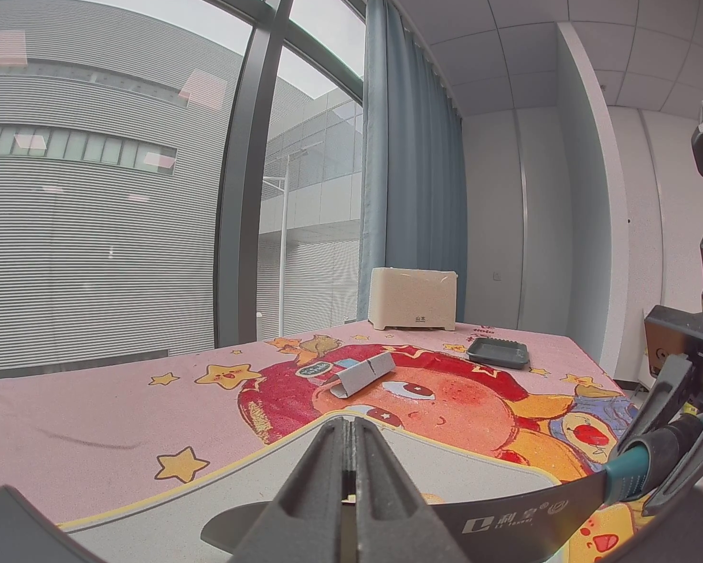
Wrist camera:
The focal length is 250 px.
Which object has the greater depth, point (542, 194) or point (431, 261)?
A: point (542, 194)
B: point (431, 261)
=> A
Camera distance of point (170, 271)?
A: 12 centimetres
B: 37 centimetres
C: 66 centimetres
D: 21 centimetres
=> C
What's the camera-distance offset of point (513, 229) beyond point (395, 88)?
A: 56 centimetres
B: 116 centimetres
C: 244 centimetres
=> B
Need to know the nearer one: point (323, 186) or point (305, 402).
A: point (305, 402)
B: point (323, 186)
=> A
What distance separates point (170, 271) from point (305, 402)?
A: 41 centimetres
B: 68 centimetres
C: 24 centimetres
=> B
